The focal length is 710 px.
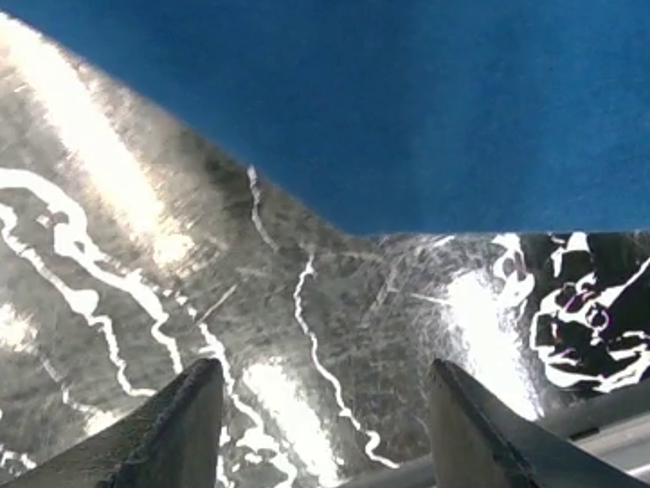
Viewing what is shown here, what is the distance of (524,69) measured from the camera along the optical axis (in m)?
0.122

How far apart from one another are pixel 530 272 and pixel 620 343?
0.138 ft

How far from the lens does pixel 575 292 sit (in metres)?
0.191

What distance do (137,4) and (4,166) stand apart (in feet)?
0.209

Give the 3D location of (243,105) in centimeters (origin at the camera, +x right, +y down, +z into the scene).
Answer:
(-1.4, -2.3, 12.1)

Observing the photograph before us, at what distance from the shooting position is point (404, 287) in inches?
7.31

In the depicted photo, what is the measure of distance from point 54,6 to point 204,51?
0.080 feet

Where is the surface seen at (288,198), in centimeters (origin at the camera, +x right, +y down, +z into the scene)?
(-0.9, -1.0, 16.9)

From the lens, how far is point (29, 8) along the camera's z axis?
0.115m

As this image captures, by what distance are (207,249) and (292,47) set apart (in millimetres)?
71

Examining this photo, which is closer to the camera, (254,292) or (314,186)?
(314,186)

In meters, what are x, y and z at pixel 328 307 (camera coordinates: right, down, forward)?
(0.001, 0.017, 0.187)

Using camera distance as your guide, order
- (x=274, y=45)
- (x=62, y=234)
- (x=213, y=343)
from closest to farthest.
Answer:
(x=274, y=45)
(x=62, y=234)
(x=213, y=343)

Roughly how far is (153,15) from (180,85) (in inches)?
0.47

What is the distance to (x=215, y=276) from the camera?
0.586 feet

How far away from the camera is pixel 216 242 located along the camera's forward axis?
17.3 cm

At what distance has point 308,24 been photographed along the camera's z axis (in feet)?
0.372

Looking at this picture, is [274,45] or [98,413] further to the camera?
[98,413]

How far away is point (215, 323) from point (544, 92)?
10.3cm

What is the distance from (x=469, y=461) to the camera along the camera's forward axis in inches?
4.20

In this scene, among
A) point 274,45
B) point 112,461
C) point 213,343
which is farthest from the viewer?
point 213,343

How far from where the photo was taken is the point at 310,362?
19.8 cm

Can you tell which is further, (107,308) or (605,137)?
(107,308)
